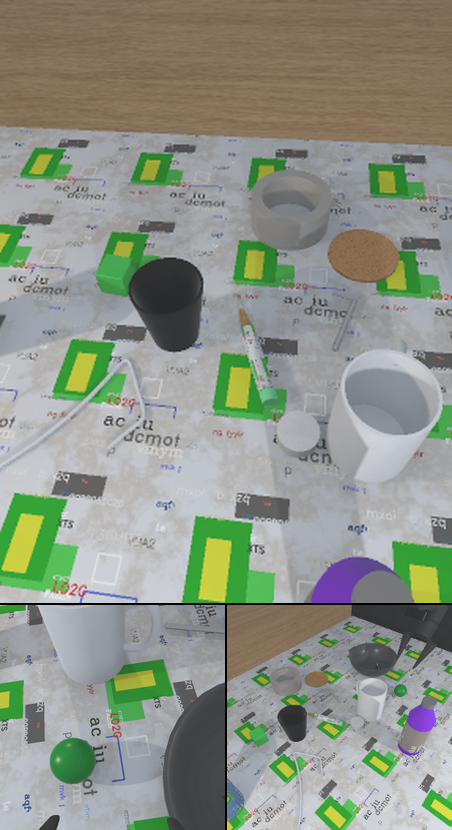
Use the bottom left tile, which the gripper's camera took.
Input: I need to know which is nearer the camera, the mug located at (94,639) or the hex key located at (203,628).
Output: the mug
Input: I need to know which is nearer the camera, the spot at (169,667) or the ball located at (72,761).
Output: the ball located at (72,761)
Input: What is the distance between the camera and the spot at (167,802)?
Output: around 15.3 cm
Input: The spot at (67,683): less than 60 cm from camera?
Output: yes
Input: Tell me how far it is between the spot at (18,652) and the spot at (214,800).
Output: around 28.5 cm
